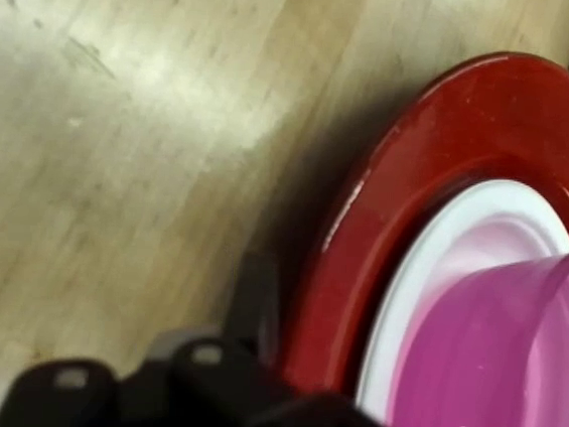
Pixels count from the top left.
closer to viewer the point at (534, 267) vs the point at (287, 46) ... the point at (287, 46)
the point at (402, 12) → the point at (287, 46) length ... 5 centimeters
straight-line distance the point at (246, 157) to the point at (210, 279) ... 3 centimeters
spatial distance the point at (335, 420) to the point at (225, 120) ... 11 centimeters
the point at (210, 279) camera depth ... 18 centimeters
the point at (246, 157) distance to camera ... 19 centimeters
